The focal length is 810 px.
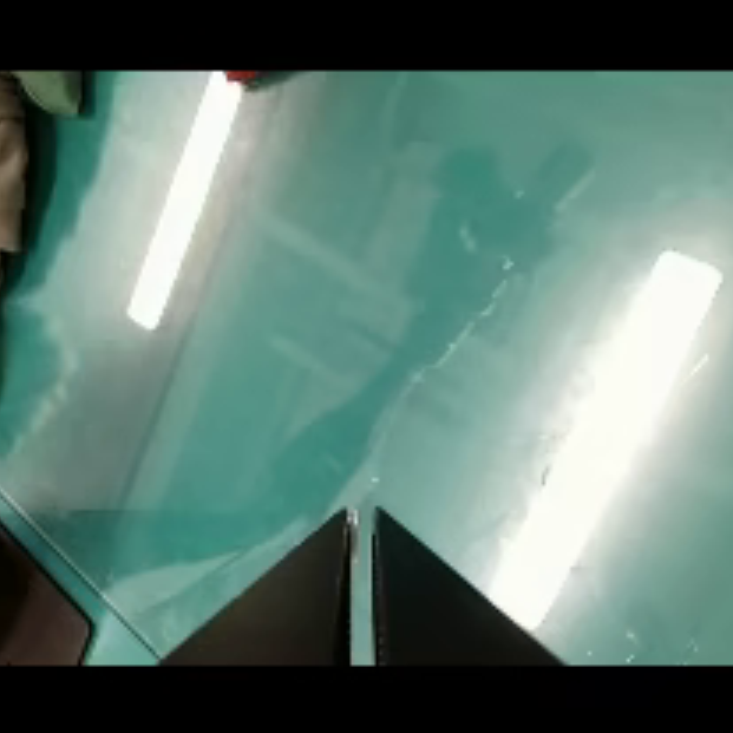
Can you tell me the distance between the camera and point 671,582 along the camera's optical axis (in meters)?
0.351

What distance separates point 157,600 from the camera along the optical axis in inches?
20.45

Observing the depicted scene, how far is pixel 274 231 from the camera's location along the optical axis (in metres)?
0.486

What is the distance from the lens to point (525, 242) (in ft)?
1.311

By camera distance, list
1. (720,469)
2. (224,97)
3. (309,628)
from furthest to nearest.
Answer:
1. (224,97)
2. (720,469)
3. (309,628)

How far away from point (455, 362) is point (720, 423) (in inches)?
4.91

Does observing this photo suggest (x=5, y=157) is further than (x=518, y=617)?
Yes

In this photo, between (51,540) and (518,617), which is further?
(51,540)

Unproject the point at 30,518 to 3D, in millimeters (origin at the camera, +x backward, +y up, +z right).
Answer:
(-600, -116, -256)

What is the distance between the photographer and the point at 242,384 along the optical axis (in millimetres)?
492

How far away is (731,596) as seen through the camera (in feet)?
1.112

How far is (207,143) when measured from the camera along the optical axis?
523 millimetres

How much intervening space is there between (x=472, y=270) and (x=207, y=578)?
0.251 meters

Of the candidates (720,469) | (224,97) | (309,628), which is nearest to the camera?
(309,628)

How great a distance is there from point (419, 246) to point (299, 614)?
0.332m

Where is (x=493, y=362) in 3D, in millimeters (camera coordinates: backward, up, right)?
(-403, 2, 62)

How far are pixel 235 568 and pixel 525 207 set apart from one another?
26.6 centimetres

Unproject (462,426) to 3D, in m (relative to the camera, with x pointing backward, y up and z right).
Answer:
(-0.409, -0.030, 0.048)

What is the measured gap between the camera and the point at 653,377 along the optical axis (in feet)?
1.189

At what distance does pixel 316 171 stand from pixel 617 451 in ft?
0.757

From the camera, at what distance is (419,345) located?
42.6 centimetres

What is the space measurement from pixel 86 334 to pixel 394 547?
1.587ft

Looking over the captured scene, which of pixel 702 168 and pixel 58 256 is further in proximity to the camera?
pixel 58 256
